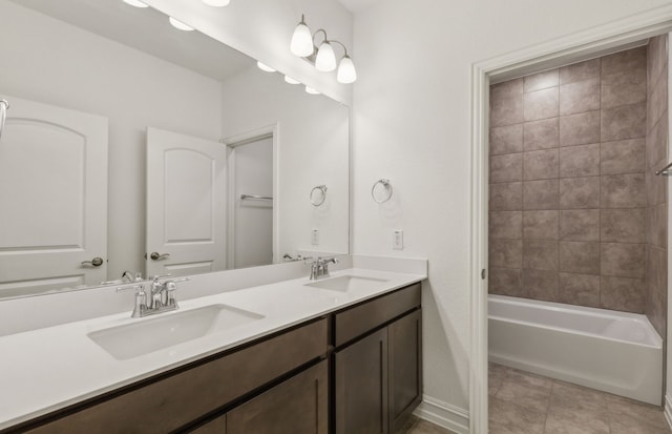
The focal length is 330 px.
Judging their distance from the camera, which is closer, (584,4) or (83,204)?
(83,204)

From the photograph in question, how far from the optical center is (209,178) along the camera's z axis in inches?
59.2

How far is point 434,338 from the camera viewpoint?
76.3 inches

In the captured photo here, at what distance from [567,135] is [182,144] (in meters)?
3.15

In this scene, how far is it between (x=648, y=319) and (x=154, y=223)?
341 centimetres

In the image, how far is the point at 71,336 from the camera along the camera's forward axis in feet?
3.12

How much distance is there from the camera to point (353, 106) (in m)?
2.31

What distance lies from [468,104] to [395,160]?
20.6 inches

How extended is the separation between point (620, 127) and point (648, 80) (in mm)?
372

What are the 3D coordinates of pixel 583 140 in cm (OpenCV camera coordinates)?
(216, -67, 286)

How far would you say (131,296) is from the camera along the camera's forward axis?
123 centimetres

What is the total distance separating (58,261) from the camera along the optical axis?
42.7 inches

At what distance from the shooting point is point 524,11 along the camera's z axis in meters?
1.65

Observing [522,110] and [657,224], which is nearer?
[657,224]

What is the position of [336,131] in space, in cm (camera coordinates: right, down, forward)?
(0, -58, 223)

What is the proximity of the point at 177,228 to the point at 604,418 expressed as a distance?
2623mm

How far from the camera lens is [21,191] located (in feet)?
3.30

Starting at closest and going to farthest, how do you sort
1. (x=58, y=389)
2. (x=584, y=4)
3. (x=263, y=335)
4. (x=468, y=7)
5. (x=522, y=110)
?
1. (x=58, y=389)
2. (x=263, y=335)
3. (x=584, y=4)
4. (x=468, y=7)
5. (x=522, y=110)

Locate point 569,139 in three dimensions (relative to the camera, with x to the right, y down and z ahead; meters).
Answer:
(2.08, -0.69, 2.92)

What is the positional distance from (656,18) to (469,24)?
2.58 feet

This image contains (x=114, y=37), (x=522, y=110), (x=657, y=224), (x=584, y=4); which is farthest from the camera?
(x=522, y=110)

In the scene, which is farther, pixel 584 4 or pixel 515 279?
pixel 515 279

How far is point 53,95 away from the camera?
1.06 meters
